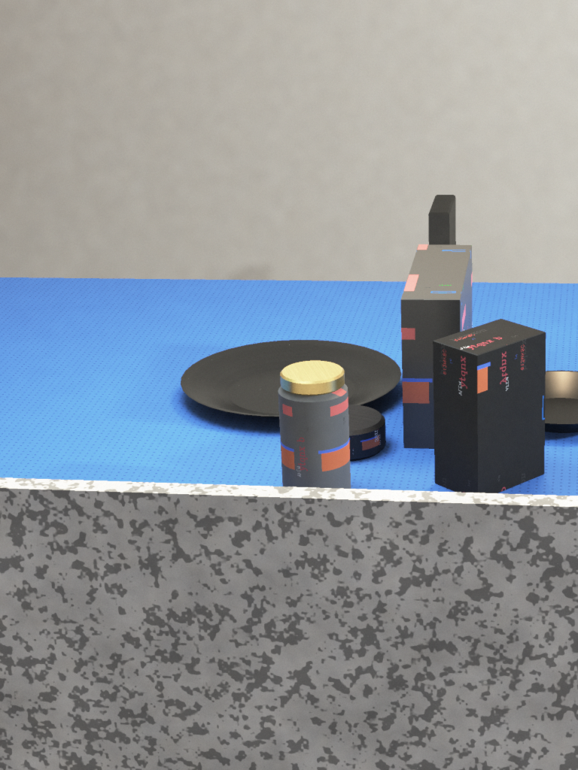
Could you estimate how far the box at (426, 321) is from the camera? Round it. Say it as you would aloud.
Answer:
One hundred eighty centimetres
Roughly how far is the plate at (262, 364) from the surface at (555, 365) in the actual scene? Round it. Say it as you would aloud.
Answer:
Thirty-five centimetres
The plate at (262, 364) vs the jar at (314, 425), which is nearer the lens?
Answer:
The jar
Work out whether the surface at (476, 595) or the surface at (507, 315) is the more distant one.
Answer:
The surface at (507, 315)
